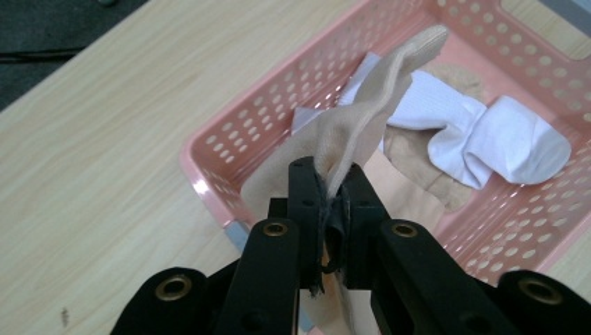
Say whether the white sock at (503,140) is located less than 380 mm from the camera that shot this.
=> Yes.
Estimate the camera's range to the basket at (239,133).
=> I'd say 242 mm.
Can you tell how far the spot at pixel (478,140) is from the camera?
=> The depth is 257 mm.
Quick one: depth of the spot at pixel (395,165)?
=> I'd say 255 mm.
From this vantage point, how far off is the spot at pixel (239,57)?
=> I'd estimate 318 mm.
The spot at pixel (441,176): more than 200 mm from the lens or not?
=> Yes.
